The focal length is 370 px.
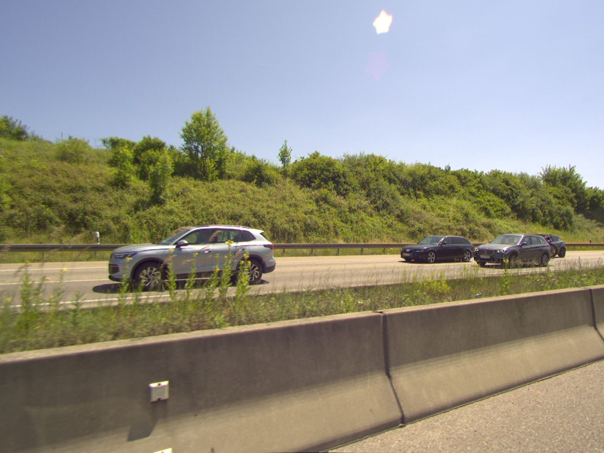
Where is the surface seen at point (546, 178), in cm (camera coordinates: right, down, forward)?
(3827, -720, 5715)

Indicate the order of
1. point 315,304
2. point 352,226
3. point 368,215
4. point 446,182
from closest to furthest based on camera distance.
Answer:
point 315,304 → point 352,226 → point 368,215 → point 446,182

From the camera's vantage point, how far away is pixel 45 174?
76.5 ft

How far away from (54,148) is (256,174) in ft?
50.0

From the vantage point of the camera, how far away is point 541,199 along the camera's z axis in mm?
48661

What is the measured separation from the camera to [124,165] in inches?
995

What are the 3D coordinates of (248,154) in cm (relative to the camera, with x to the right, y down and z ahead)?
(-595, -770, 4193)

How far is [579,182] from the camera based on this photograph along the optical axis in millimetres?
55547

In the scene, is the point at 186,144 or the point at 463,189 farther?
the point at 463,189

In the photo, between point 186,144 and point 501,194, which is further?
point 501,194

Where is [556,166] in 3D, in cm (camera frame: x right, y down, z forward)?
(3966, -895, 5682)

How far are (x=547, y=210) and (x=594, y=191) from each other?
53.5 feet

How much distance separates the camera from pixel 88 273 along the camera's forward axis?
12.5 meters

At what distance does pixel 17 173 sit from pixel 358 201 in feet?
79.5

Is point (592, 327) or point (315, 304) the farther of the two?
point (592, 327)

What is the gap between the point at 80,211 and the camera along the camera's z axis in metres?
21.5

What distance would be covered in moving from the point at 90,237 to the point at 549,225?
167 ft

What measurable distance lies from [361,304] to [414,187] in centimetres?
3954

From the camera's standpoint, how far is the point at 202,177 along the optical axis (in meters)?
31.5

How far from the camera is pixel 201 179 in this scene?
30.6 meters

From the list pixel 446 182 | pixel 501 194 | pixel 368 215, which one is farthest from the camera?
pixel 501 194

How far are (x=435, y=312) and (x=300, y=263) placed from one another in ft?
44.9

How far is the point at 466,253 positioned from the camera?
20.5 meters
